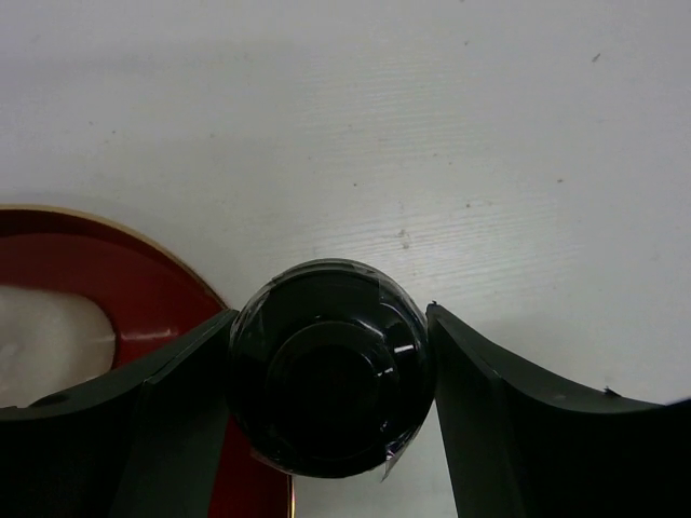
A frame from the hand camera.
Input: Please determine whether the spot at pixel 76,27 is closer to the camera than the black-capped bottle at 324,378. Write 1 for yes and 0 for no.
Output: 0
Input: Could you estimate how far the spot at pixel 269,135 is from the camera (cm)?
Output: Along the camera's viewing axis, the spot at pixel 269,135 is 26.3 centimetres out.
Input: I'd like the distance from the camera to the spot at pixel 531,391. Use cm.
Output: The distance from the camera to the spot at pixel 531,391 is 7.4 centimetres.
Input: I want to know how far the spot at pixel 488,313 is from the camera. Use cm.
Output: The spot at pixel 488,313 has a depth from the camera of 25.1 centimetres.
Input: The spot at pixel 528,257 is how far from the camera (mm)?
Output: Measured from the camera, the spot at pixel 528,257 is 257 millimetres away.
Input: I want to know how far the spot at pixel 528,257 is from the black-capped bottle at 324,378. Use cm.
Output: A straight line from the spot at pixel 528,257 to the black-capped bottle at 324,378 would be 19.4 centimetres long.
